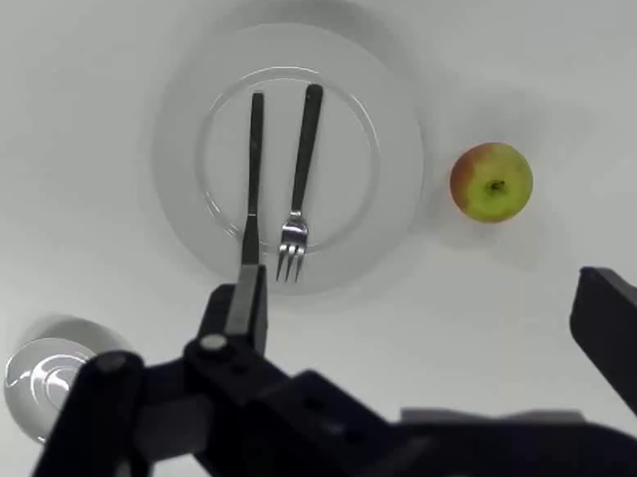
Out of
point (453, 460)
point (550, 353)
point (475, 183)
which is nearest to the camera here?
point (453, 460)

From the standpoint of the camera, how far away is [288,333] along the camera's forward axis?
1.926 ft

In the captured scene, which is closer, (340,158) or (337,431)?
(337,431)

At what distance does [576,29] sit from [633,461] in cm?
48.2

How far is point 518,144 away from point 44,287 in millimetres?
509

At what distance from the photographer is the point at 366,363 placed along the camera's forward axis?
1.914ft

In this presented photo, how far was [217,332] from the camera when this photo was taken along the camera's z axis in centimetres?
12.2

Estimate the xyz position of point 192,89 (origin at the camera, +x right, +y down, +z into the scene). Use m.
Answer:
(-0.117, -0.138, 0.515)

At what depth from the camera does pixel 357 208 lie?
1.764ft

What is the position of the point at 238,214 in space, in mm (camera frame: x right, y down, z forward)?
(-79, -24, 555)

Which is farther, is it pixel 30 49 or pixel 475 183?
pixel 30 49

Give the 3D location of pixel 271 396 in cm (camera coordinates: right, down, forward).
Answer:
(-0.8, 2.6, 9.4)

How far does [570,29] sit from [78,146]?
0.474 m

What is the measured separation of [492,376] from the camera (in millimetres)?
568

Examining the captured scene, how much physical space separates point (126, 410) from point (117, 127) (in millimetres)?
507

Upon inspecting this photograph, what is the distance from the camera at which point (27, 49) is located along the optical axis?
54.4cm

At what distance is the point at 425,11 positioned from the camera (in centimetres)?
48.9

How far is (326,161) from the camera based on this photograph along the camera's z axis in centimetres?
53.1

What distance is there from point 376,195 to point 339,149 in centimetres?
5.6

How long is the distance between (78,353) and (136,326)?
3.13 inches

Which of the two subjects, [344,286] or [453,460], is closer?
[453,460]

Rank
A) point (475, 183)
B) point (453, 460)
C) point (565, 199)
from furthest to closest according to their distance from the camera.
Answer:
1. point (565, 199)
2. point (475, 183)
3. point (453, 460)

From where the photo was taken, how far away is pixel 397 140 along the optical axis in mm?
518
